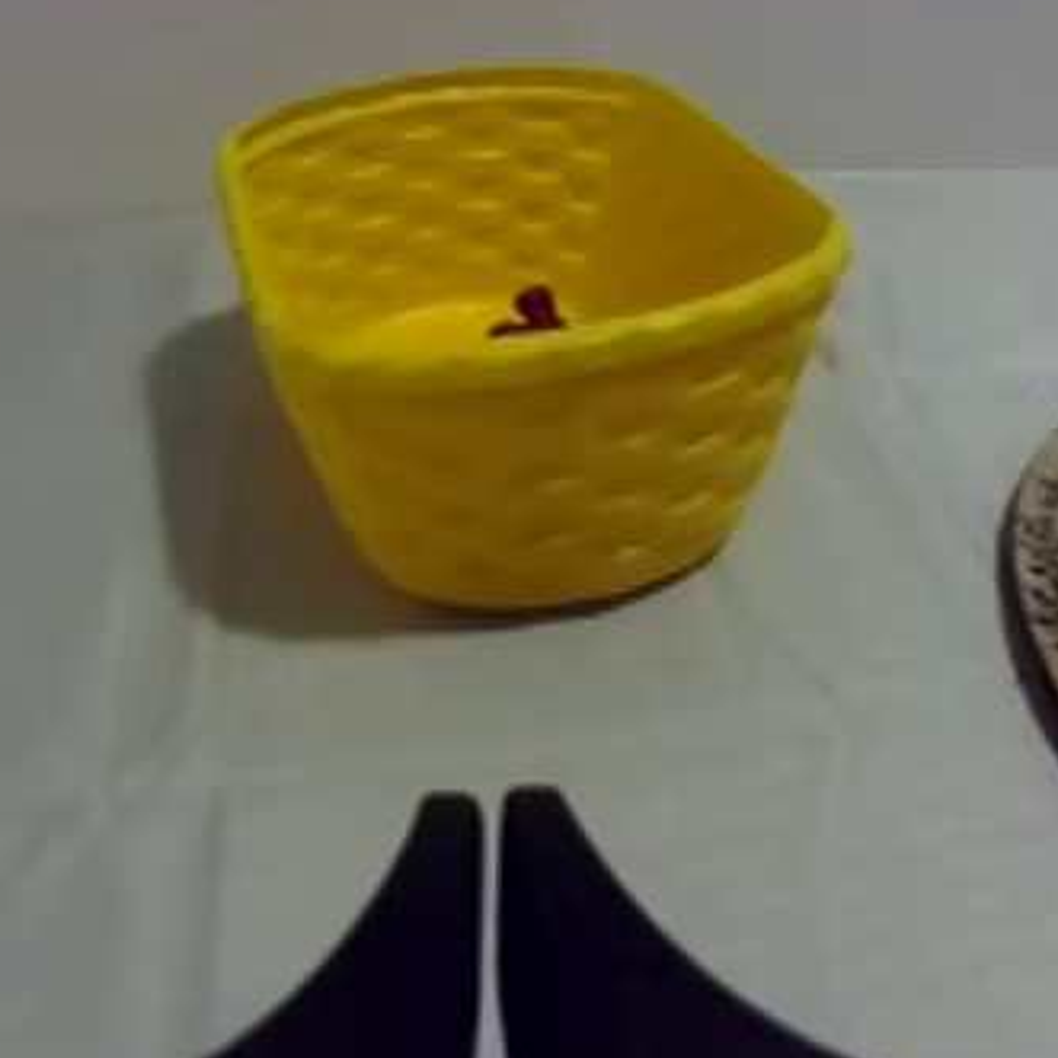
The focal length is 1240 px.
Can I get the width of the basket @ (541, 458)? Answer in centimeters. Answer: 17.4 centimeters
